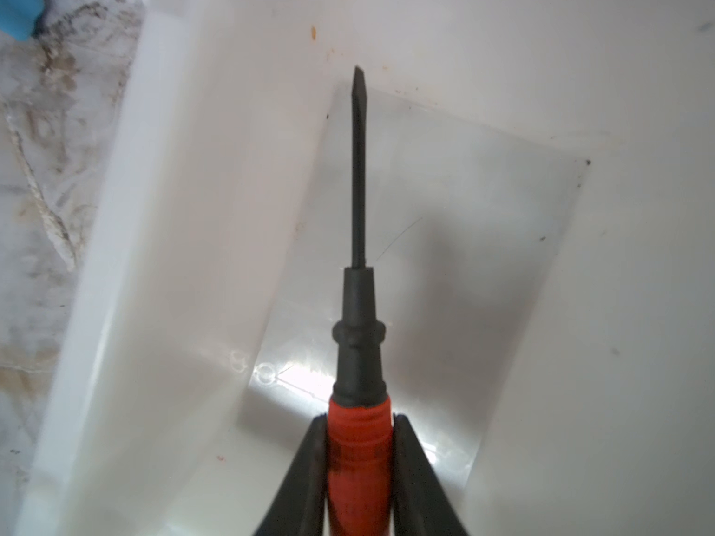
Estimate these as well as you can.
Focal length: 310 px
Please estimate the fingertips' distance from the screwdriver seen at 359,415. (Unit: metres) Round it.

~0.02 metres

